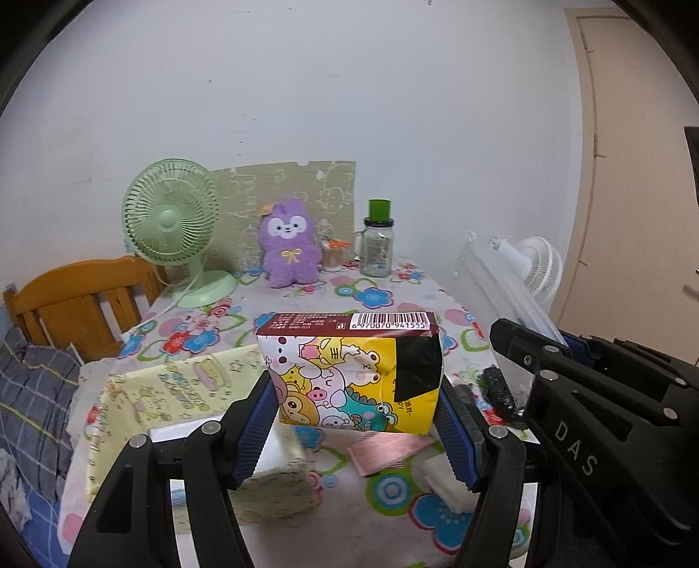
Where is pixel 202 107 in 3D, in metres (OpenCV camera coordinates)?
(-0.377, -0.498, 0.461)

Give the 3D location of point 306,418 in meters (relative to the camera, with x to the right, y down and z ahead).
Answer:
(-0.020, 0.050, 0.109)

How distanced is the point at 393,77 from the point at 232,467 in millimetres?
838

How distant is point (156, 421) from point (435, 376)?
12.81 inches

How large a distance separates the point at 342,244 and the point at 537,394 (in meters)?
0.598

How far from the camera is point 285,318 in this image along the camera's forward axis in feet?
0.370

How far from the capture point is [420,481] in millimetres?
228

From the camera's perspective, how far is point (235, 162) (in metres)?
0.565

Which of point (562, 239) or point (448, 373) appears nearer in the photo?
point (448, 373)

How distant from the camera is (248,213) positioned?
643 millimetres

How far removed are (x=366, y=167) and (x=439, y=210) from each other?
0.888 ft

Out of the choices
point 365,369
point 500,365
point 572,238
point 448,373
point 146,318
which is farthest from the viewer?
point 572,238

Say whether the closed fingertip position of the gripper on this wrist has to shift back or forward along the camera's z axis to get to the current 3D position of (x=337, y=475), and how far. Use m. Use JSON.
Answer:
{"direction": "forward", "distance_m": 0.108}

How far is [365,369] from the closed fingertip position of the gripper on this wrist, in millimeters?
32

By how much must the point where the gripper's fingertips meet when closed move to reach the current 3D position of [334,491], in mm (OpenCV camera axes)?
(-17, 151, 91)

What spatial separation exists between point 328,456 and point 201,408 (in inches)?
6.16

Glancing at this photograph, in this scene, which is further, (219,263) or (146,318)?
(219,263)

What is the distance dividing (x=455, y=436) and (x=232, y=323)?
0.480 metres

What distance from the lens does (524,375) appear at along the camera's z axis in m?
0.122

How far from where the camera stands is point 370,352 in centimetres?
9.8

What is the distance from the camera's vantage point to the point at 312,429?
28.9 cm

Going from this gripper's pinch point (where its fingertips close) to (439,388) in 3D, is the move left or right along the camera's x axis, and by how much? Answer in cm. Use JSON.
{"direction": "right", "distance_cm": 3.5}

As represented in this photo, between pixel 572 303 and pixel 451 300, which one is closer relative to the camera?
pixel 451 300

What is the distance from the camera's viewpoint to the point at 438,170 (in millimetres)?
708

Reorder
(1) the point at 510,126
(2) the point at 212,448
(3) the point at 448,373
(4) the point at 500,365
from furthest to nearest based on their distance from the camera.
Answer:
1. (1) the point at 510,126
2. (3) the point at 448,373
3. (4) the point at 500,365
4. (2) the point at 212,448

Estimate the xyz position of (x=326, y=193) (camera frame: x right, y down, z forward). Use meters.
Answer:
(-0.069, -0.297, 0.672)

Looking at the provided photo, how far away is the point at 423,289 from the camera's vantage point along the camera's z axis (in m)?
0.614
